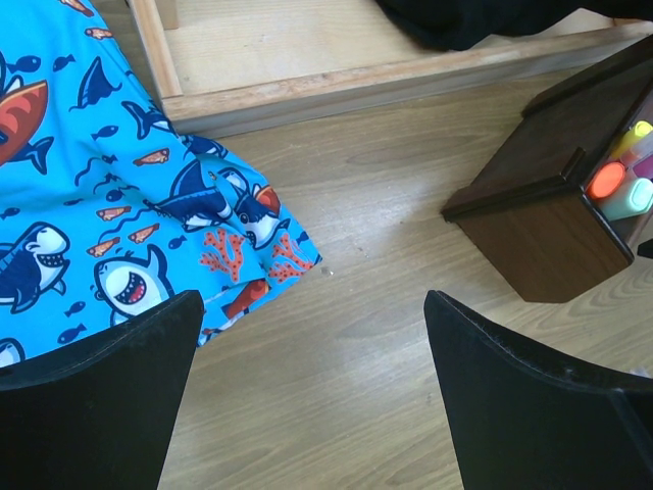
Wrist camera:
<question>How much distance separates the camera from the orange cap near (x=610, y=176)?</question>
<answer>0.266 m</answer>
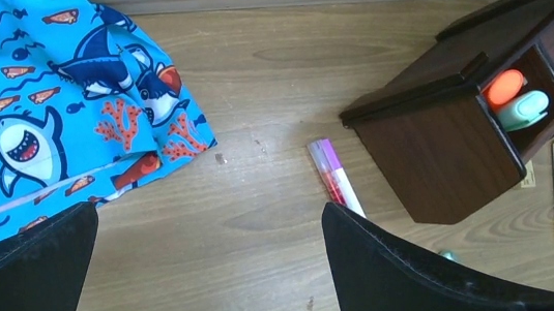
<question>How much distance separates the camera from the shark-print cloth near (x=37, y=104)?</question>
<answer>0.311 m</answer>
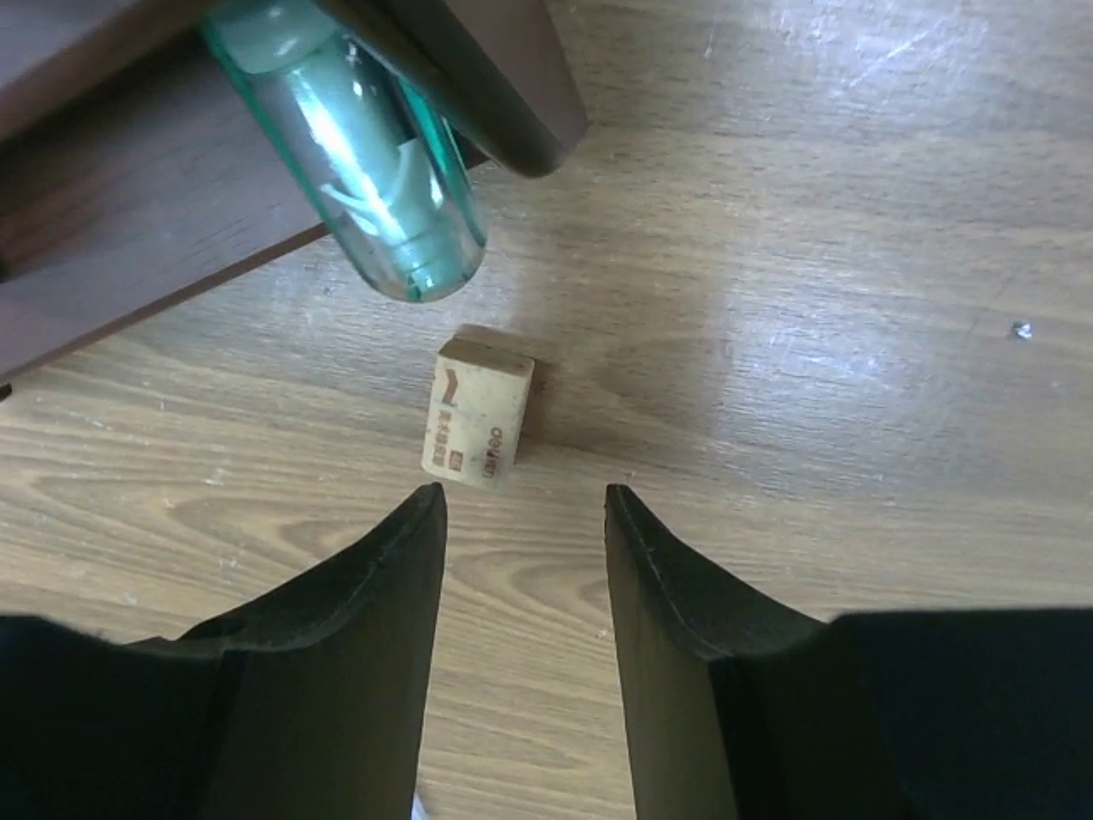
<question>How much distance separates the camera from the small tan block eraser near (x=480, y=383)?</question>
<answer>0.154 m</answer>
